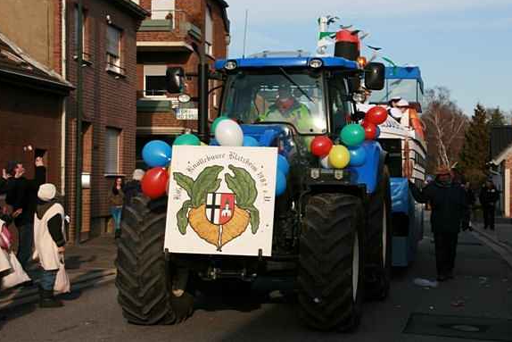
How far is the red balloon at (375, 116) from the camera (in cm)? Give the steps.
Edges: (364, 115), (388, 115)
Physical size ≈ 28.4 cm
Apparent size = 388 - 364 = 24 px
Focal length ≈ 830 px
Depth = focal length × physical size / apparent size = 830 × 28.4 / 24 = 982.2 cm
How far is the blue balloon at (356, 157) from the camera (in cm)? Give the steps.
Edges: (358, 146), (358, 166)
Physical size ≈ 21.0 cm
Apparent size = 166 - 146 = 20 px
Depth = focal length × physical size / apparent size = 830 × 21.0 / 20 = 871.5 cm
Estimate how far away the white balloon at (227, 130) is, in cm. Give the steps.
Edges: (214, 132), (243, 133)
Physical size ≈ 27.0 cm
Apparent size = √((243 - 214)² + (133 - 132)²) = 29 px
Depth = focal length × physical size / apparent size = 830 × 27.0 / 29 = 772.8 cm
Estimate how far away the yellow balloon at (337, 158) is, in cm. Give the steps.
Edges: (339, 144), (339, 169)
Physical size ≈ 24.8 cm
Apparent size = 169 - 144 = 25 px
Depth = focal length × physical size / apparent size = 830 × 24.8 / 25 = 823.4 cm
